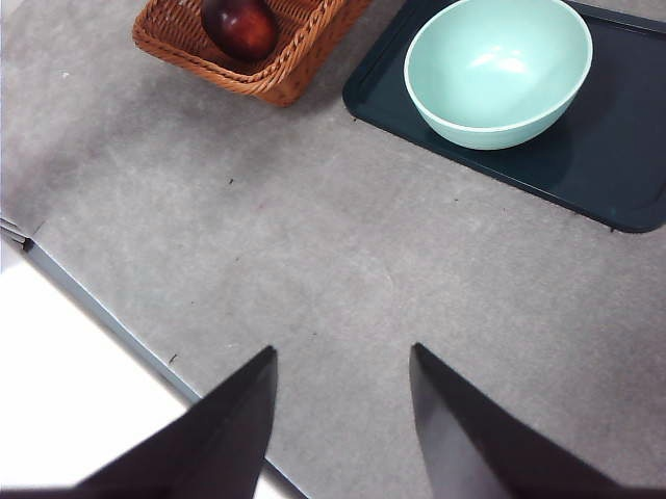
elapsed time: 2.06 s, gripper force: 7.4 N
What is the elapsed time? The elapsed time is 2.06 s.
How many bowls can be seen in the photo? There is one bowl.
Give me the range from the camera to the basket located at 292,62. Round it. 37 centimeters
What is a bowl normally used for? A bowl is normally used for holding or serving food.
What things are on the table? A wicker basket, a dark red round object, a bowl and a tray.
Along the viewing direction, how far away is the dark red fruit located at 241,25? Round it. 41 centimeters
